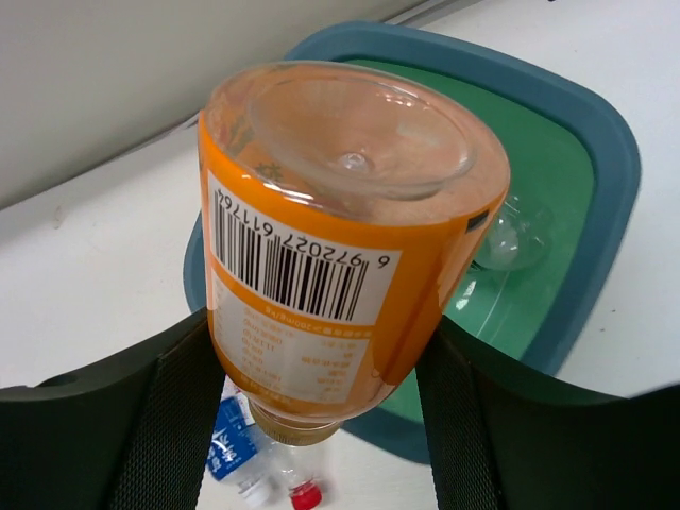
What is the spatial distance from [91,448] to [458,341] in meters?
0.078

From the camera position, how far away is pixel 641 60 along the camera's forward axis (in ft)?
1.436

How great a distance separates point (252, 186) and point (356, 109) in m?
0.041

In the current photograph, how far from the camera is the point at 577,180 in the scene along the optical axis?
0.218 m

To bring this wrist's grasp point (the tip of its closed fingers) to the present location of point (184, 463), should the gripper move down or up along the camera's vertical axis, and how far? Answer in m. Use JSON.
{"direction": "down", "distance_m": 0.034}

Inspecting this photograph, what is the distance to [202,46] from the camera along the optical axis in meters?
0.475

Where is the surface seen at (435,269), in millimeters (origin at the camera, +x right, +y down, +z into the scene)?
(18, 2, 80)

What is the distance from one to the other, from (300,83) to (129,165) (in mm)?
583

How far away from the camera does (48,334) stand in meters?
0.592

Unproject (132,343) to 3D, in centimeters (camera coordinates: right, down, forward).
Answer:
(-27.8, 11.0, 55.3)

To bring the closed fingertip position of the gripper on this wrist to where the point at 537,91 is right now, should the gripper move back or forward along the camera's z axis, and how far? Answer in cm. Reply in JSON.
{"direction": "forward", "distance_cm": 5.8}

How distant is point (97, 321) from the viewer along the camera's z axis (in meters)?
0.572

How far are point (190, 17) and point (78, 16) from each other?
104mm

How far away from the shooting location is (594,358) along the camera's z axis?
41.2 cm

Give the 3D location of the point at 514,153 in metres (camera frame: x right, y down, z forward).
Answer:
(0.108, -0.067, 0.256)

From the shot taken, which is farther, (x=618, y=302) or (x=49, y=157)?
(x=49, y=157)

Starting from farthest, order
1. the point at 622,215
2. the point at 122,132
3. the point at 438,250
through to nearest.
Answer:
the point at 122,132 → the point at 622,215 → the point at 438,250

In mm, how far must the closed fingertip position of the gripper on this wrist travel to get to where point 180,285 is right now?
446

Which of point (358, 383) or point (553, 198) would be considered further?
point (553, 198)

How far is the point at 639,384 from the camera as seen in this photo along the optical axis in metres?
0.399

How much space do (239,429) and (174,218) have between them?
0.289m

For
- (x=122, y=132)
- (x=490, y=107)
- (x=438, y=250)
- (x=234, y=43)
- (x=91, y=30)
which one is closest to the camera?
(x=438, y=250)

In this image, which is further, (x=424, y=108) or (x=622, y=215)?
(x=622, y=215)

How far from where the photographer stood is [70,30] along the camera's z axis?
404 mm

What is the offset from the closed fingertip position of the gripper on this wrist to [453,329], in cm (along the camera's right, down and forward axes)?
(3.7, 0.2, -3.8)

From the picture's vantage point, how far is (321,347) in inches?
3.50

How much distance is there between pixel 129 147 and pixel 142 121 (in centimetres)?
6.2
